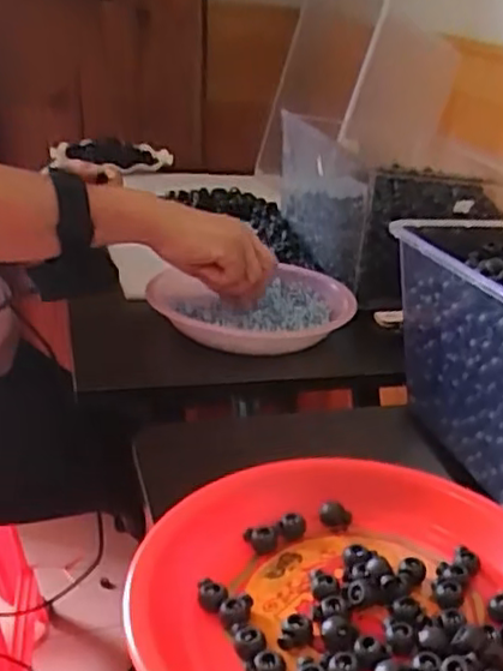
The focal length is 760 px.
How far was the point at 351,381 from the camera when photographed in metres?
0.670

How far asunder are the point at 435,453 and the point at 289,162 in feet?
2.032

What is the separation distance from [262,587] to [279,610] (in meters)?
0.018

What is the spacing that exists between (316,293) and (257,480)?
13.79 inches

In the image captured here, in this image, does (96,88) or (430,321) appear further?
(96,88)

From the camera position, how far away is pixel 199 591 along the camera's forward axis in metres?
0.388

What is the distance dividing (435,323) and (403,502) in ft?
0.479

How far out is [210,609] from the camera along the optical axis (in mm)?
378

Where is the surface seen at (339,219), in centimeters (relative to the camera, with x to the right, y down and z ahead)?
(10.5, -13.5, 90.5)

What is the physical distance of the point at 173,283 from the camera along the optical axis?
29.80 inches

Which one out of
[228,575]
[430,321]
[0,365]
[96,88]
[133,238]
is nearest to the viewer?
[228,575]

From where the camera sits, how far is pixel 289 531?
44.5 cm

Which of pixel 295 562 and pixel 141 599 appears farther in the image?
pixel 295 562

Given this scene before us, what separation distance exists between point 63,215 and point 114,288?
0.338 ft

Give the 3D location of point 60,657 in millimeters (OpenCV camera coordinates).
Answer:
(-326, 553, 1293)

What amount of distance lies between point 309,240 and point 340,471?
470 mm

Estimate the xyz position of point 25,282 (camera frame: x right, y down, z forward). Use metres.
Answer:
(-0.186, -0.042, 0.673)

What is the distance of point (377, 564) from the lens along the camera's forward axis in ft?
1.278

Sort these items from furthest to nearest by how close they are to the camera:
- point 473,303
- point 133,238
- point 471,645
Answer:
point 133,238, point 473,303, point 471,645

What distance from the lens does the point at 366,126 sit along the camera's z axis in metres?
1.156

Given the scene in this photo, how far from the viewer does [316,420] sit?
0.609 meters

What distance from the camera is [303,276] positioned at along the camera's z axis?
796 millimetres
